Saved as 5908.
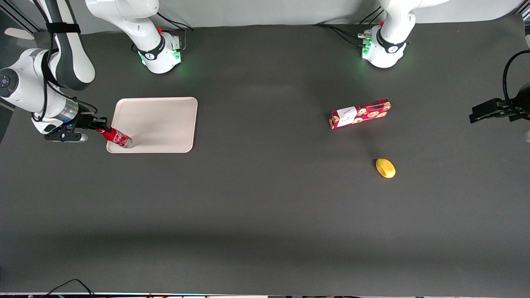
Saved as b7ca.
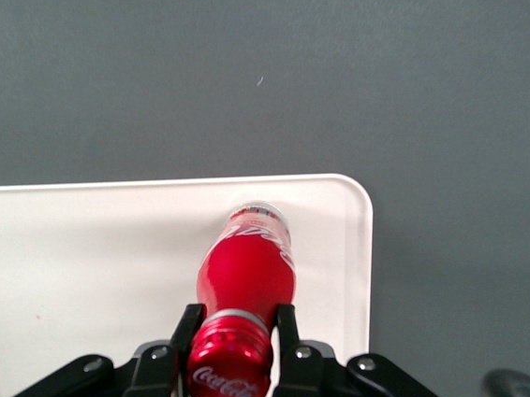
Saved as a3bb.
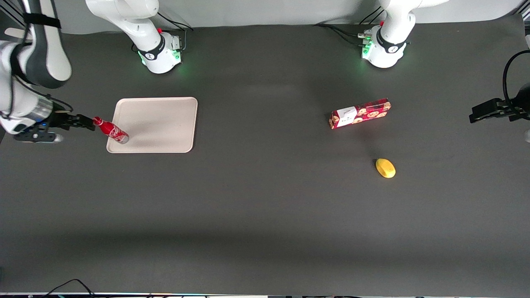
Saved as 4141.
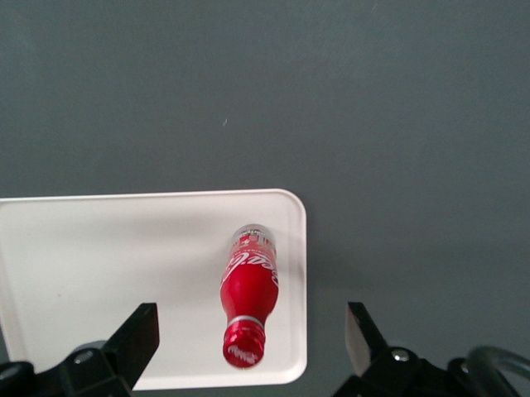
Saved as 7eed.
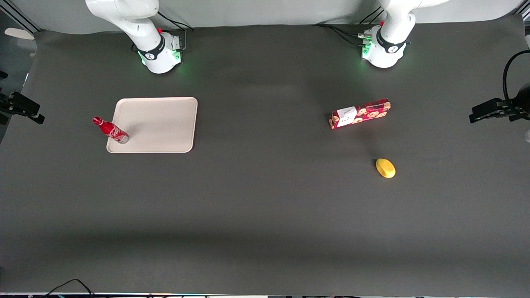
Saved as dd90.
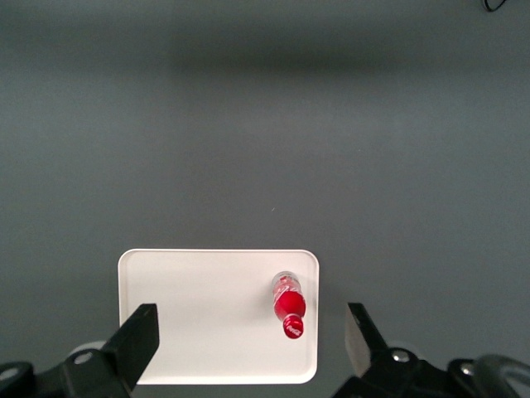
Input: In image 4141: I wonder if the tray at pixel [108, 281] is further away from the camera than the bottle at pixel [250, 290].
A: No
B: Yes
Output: B
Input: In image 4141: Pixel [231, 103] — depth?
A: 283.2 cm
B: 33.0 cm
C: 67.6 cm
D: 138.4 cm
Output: B
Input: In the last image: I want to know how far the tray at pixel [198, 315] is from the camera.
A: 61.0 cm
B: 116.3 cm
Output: A
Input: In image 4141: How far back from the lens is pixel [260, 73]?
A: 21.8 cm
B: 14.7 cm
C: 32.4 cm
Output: C
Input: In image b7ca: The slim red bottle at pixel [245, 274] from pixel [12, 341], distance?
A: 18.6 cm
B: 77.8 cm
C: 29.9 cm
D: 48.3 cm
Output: C
